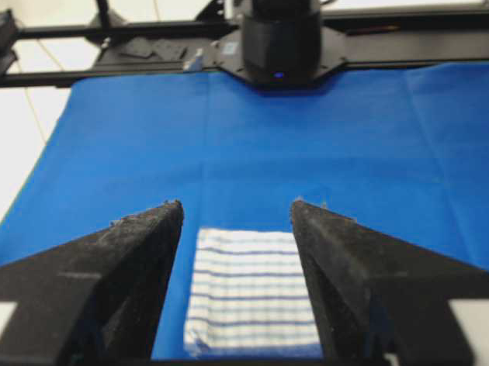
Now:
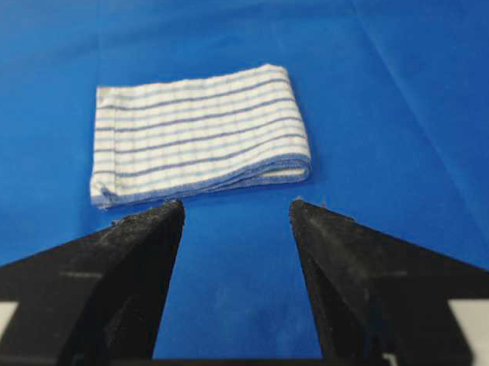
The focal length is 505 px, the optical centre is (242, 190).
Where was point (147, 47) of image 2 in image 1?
[244, 187]
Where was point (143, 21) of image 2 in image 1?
[242, 157]
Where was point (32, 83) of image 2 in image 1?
[139, 207]
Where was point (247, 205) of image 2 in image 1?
out of view
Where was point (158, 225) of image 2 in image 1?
on the gripper
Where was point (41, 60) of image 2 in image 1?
[149, 183]
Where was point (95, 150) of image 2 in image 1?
[193, 295]
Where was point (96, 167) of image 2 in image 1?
[194, 315]
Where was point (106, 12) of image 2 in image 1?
[209, 141]
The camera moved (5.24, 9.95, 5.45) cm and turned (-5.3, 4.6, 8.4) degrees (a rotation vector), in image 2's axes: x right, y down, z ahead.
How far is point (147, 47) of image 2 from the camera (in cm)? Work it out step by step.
Match in image 1: (244, 187)
Lens distortion: small
Corrected for the turn = (244, 187) rotated by (5.3, -4.6, -8.4) degrees = (200, 143)
Disparity in y = 143 − 47 = 96 px
Pixels from centre = 143 − 190 = -47 px
Depth = (focal length × move down − pixels from centre × move ahead) ÷ disparity = (505 × 9.95 − (-47) × 5.45) ÷ 96 = (5024.75 − (-256.15)) ÷ 96 = 5280.9 ÷ 96 = 55.0 cm
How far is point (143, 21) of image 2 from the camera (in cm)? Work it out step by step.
Match in image 1: (242, 157)
Lens distortion: small
Corrected for the turn = (242, 157) rotated by (5.3, -4.6, -8.4) degrees = (193, 113)
Disparity in y = 113 − 21 = 92 px
Pixels from centre = 113 − 190 = -77 px
Depth = (focal length × move down − pixels from centre × move ahead) ÷ disparity = (505 × 9.95 − (-77) × 5.45) ÷ 92 = (5024.75 − (-419.65)) ÷ 92 = 5444.4 ÷ 92 = 59.2 cm
